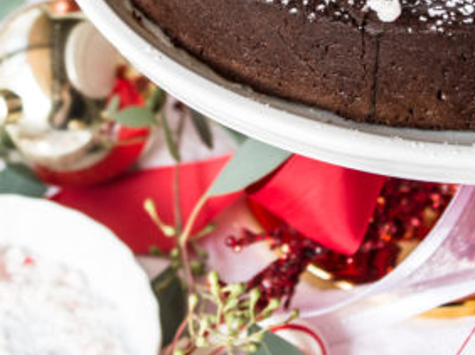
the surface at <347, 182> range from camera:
790 mm
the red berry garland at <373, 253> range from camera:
819 mm
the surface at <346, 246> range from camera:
794 mm
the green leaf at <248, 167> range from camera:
794 mm
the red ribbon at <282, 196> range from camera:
812 mm
